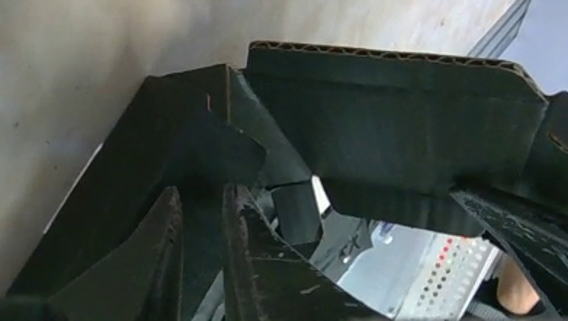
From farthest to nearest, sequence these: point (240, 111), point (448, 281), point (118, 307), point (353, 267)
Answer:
point (448, 281), point (353, 267), point (240, 111), point (118, 307)

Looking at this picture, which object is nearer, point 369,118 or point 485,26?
point 369,118

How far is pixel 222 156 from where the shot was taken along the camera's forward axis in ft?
0.54

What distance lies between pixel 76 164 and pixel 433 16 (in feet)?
1.04

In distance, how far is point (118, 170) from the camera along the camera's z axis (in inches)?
6.36

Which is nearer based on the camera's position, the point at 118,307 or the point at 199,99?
the point at 118,307

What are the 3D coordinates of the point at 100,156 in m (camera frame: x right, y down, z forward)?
(-0.051, -0.001, 0.169)

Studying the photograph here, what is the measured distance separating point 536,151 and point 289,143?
0.07 metres

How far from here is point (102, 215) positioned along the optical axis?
0.16m

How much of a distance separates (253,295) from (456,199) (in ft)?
0.52

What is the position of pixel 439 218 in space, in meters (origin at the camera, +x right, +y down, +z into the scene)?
(0.058, 0.022, 0.250)

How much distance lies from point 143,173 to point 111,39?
35mm

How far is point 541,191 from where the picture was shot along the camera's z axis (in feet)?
0.70

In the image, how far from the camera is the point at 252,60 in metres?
0.17

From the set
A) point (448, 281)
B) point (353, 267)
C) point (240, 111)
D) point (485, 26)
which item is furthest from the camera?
point (448, 281)

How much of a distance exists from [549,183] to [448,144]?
0.04 meters

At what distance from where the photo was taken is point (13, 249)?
16.1cm

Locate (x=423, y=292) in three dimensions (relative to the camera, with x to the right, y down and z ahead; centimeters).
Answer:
(22.4, 21.5, 108.1)

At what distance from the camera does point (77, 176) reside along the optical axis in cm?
17.0

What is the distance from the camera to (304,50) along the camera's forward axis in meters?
0.17

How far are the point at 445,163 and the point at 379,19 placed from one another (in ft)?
0.47

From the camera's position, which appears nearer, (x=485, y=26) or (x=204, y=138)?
(x=204, y=138)

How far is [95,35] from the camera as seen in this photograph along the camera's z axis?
0.15 m
